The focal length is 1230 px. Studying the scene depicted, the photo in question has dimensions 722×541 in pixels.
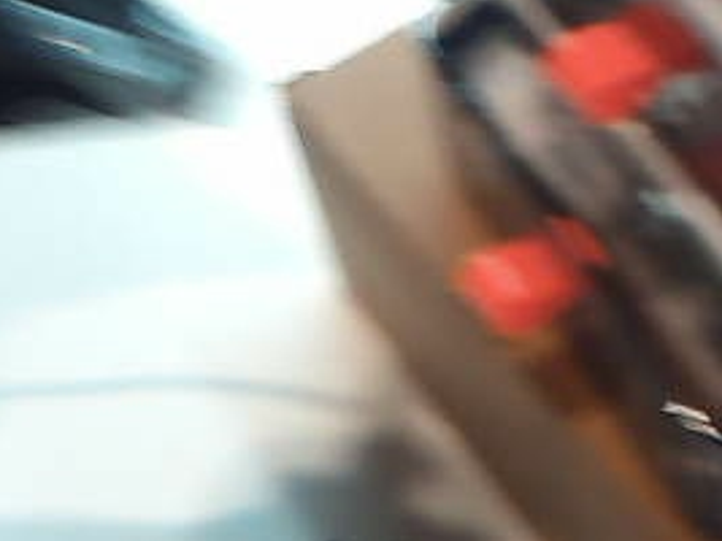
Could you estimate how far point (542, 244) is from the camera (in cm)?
23.8

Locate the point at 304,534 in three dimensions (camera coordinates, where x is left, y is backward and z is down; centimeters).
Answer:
(1.5, -35.1, 7.1)

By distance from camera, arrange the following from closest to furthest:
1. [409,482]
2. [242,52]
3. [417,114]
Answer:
[417,114] < [409,482] < [242,52]

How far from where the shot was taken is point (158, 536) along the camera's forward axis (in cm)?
36.0

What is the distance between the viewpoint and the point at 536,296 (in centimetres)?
23.6

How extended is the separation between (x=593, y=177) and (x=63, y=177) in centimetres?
27.3

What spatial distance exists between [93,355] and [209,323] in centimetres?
3.7

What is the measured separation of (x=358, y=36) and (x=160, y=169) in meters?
0.089

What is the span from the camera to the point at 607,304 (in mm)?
222

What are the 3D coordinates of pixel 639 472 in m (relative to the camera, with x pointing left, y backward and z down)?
(-0.055, -0.244, 0.040)

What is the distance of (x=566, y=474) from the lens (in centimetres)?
27.3

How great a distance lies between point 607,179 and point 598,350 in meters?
0.044

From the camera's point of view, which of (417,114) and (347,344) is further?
(347,344)

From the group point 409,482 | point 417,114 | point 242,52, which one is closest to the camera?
point 417,114

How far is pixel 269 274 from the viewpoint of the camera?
0.404m

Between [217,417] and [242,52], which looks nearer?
[217,417]

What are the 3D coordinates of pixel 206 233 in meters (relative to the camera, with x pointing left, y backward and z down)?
(0.051, -0.419, -0.013)

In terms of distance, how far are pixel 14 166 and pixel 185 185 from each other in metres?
0.067

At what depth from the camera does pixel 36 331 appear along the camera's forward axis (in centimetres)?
41.0

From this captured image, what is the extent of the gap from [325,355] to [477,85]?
0.166 meters

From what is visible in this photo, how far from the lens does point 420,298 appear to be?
1.018 ft

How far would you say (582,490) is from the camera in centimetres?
26.8
